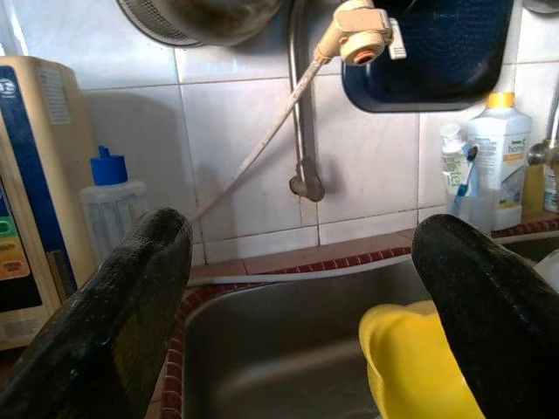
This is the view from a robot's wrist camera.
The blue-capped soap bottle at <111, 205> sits 327 millimetres from the camera.
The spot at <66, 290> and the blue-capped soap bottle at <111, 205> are 99 millimetres apart.
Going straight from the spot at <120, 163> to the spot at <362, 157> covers 390 millimetres.
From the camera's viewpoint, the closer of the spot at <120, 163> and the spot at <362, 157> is the spot at <120, 163>.
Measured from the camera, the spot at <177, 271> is 87 millimetres away.
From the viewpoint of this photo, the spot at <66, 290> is 341 millimetres away.
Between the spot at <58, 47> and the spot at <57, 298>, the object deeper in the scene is the spot at <58, 47>.
